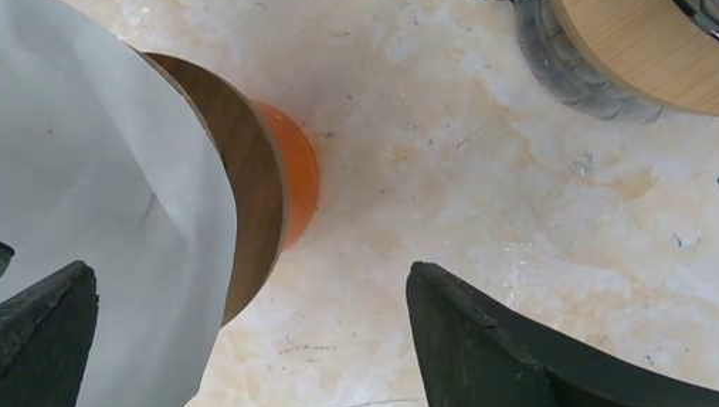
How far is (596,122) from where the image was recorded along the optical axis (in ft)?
1.06

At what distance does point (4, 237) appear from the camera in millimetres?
143

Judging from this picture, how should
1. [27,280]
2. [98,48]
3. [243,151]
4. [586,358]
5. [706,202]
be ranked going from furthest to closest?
[706,202], [243,151], [27,280], [98,48], [586,358]

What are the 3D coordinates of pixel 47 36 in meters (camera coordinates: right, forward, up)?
(-0.066, 0.121, 0.035)

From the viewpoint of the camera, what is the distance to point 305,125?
1.088 ft

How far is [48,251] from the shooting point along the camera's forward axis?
0.466 ft

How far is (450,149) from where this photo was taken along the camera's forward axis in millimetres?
328

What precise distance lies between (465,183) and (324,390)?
0.449 feet

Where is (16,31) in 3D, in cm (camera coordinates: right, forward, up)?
(-7.5, 12.3, 3.7)

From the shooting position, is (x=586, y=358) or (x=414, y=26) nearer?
(x=586, y=358)

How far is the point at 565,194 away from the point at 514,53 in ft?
0.25

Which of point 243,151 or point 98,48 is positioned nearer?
point 98,48

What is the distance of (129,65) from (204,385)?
27.0 centimetres

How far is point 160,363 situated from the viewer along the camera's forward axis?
0.438ft

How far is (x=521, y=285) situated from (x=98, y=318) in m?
0.24

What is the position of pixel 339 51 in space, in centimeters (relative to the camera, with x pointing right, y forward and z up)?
(-1.1, 32.7, 8.1)

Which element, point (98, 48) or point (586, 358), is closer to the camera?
point (586, 358)

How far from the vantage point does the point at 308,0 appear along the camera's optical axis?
32.5cm

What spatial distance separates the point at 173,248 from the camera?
0.414ft

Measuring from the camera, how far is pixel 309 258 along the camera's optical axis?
1.107ft

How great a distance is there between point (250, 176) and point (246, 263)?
0.091ft

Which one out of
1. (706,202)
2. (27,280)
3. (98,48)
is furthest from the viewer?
(706,202)

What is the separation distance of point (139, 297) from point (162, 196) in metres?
0.02
